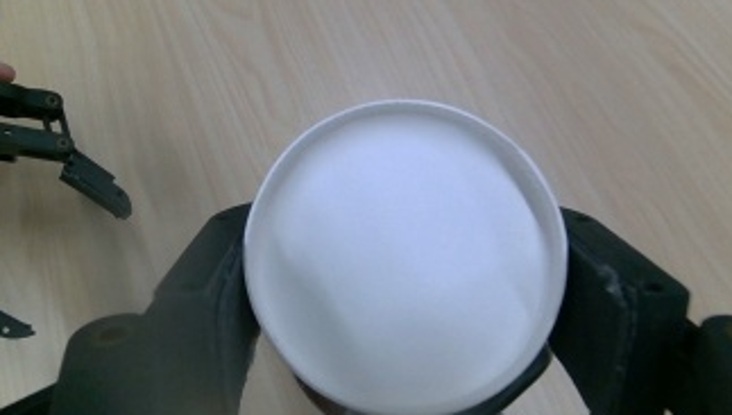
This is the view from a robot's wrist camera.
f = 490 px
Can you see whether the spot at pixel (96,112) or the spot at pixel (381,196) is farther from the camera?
It would be the spot at pixel (96,112).
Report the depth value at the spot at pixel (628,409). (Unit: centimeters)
I'd say 7.4 centimetres.
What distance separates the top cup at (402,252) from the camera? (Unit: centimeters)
About 8.3 centimetres from the camera.
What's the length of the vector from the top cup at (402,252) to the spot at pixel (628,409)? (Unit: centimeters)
They're about 4.1 centimetres apart.
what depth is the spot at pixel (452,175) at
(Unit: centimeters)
8.6 centimetres from the camera.
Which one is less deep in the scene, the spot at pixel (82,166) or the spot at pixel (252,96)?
I'd say the spot at pixel (82,166).
